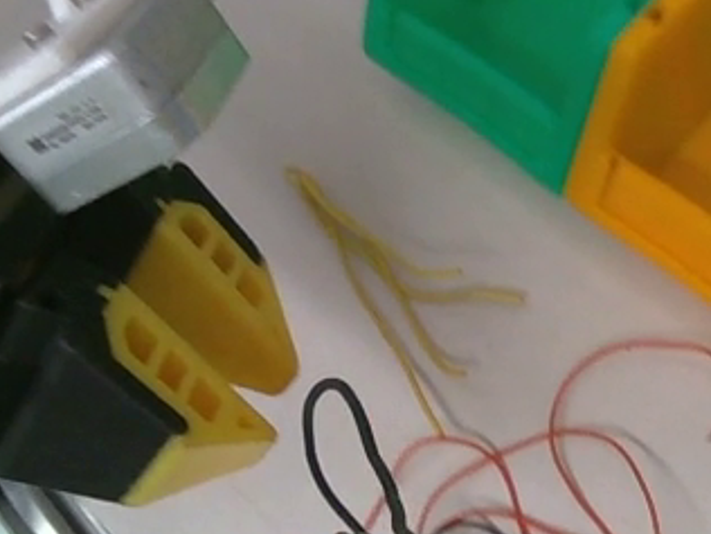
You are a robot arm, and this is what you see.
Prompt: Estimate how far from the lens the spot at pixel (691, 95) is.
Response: The spot at pixel (691, 95) has a depth from the camera of 0.325 m.

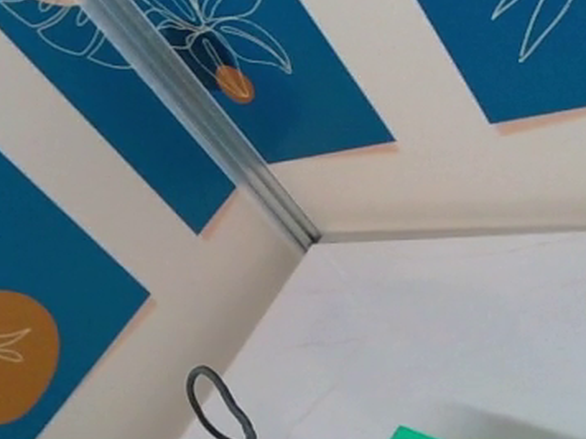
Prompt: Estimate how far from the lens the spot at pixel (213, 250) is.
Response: The spot at pixel (213, 250) has a depth from the camera of 0.933 m.

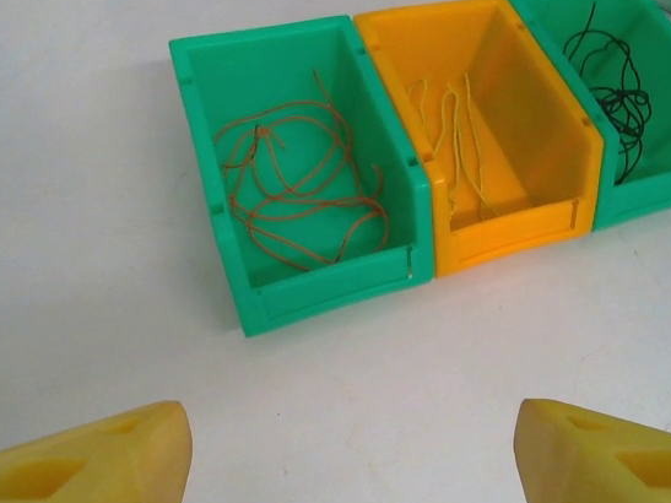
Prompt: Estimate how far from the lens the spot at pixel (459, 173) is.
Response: The spot at pixel (459, 173) has a depth from the camera of 0.367 m.

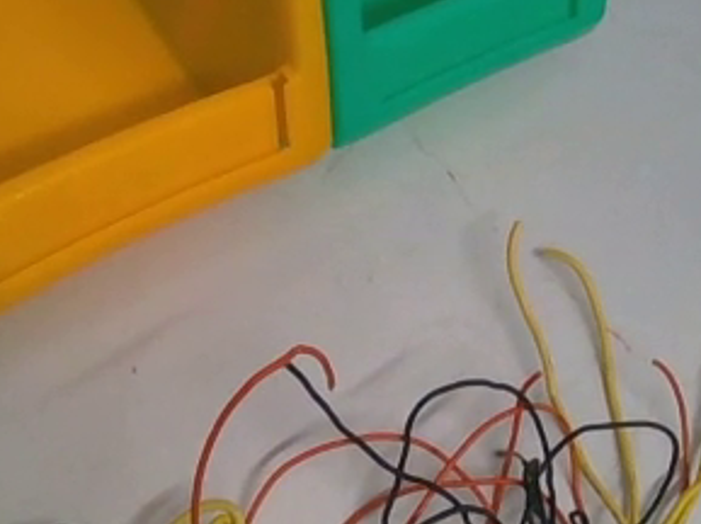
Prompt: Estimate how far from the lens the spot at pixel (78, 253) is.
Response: The spot at pixel (78, 253) has a depth from the camera of 0.228 m.

